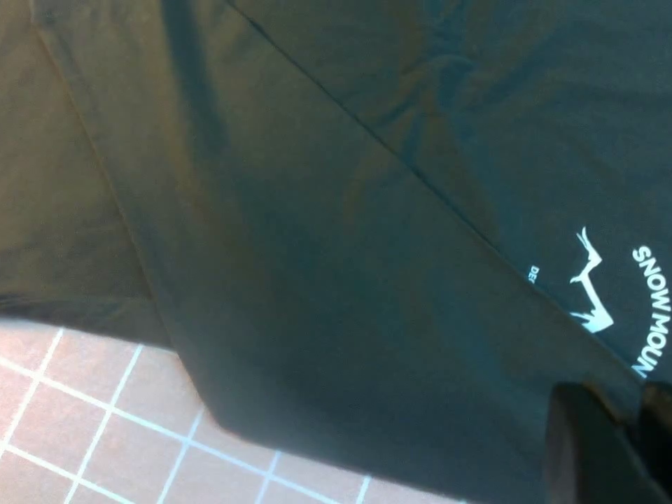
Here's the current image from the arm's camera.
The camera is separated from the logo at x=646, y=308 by 32.7 cm.
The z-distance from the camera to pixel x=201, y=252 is 38.0 cm.
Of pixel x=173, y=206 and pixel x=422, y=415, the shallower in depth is pixel x=422, y=415.
